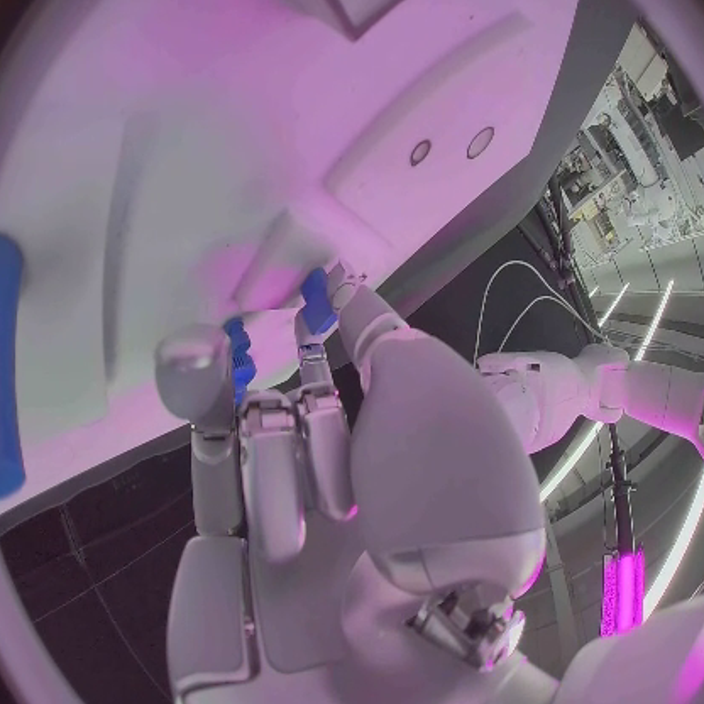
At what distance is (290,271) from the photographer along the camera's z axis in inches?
4.65

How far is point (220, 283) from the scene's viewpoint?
0.096 meters

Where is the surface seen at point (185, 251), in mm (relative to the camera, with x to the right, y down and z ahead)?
(-61, -30, 69)

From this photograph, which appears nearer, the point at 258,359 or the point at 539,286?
the point at 258,359

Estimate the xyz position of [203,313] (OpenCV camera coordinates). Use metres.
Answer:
(-0.075, -0.016, 0.103)

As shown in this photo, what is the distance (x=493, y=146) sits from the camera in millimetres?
113

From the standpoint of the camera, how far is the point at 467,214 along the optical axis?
0.212m

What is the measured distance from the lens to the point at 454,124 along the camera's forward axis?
0.269ft

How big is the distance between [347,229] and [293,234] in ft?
0.115

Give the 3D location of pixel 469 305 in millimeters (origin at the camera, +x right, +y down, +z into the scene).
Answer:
(346, -113, 615)

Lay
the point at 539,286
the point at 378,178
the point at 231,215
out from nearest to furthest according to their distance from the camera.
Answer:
the point at 231,215 < the point at 378,178 < the point at 539,286

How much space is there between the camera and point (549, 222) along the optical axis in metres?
0.489

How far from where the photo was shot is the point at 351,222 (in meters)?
0.119

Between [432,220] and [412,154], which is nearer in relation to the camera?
[412,154]

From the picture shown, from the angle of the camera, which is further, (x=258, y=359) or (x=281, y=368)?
(x=281, y=368)

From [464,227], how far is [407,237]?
127mm

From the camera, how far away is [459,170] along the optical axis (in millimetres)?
122

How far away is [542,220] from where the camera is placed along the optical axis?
50.8cm

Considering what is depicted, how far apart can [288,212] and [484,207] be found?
0.798 feet

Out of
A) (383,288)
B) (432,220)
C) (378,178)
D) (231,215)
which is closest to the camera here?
(231,215)

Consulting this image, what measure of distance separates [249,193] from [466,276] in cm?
66.0

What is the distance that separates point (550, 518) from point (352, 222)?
343.4cm

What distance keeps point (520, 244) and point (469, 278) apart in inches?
7.05
